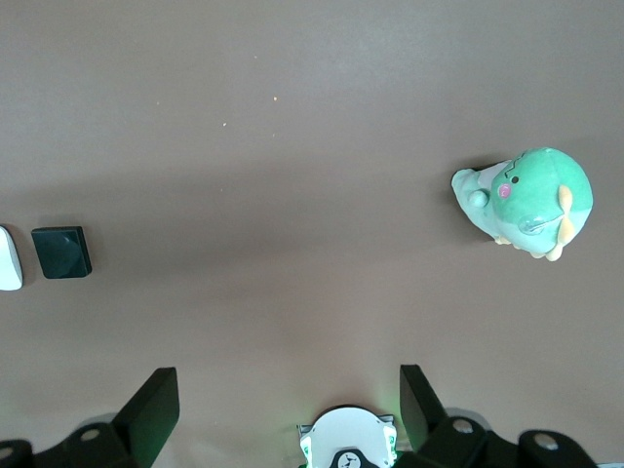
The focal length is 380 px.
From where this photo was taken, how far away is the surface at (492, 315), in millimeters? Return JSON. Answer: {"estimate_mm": 657}
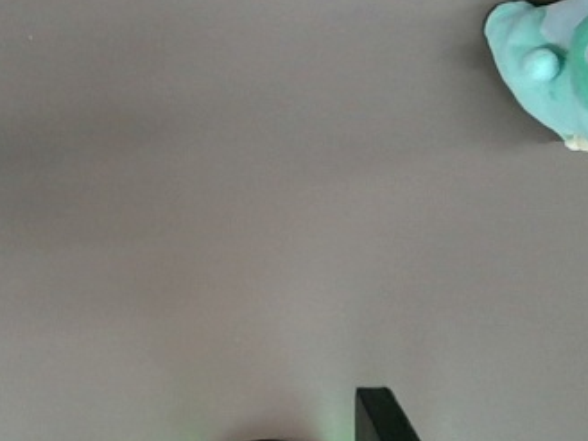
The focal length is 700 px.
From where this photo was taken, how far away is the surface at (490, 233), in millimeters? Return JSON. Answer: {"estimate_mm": 646}
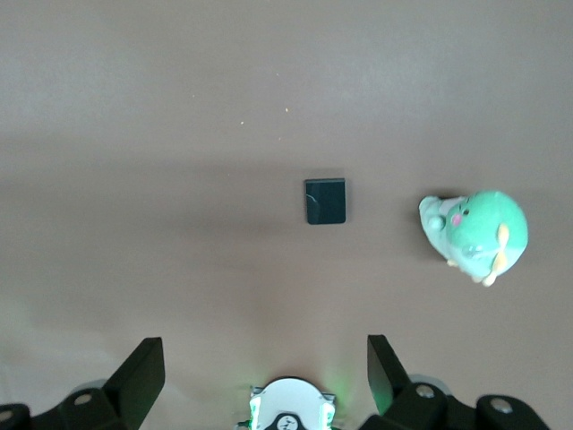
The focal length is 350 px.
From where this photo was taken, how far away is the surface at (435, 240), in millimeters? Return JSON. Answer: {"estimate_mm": 581}
